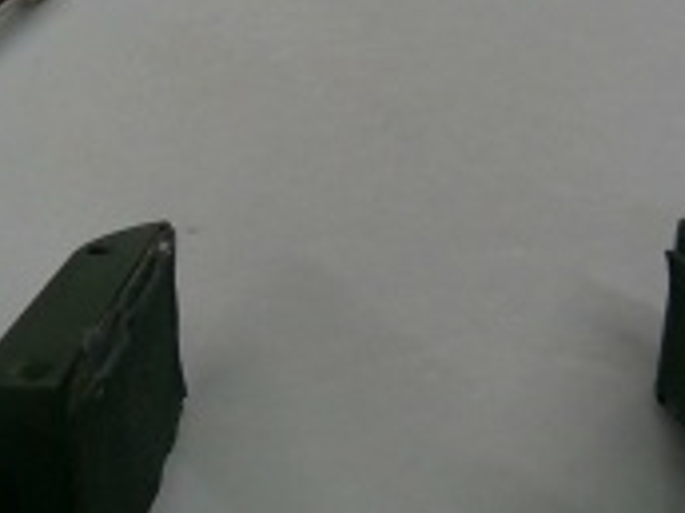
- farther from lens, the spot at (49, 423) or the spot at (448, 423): The spot at (448, 423).
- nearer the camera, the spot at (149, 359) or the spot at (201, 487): The spot at (149, 359).
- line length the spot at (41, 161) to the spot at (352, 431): 5.9 centimetres.
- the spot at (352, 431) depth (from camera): 10.8 centimetres.
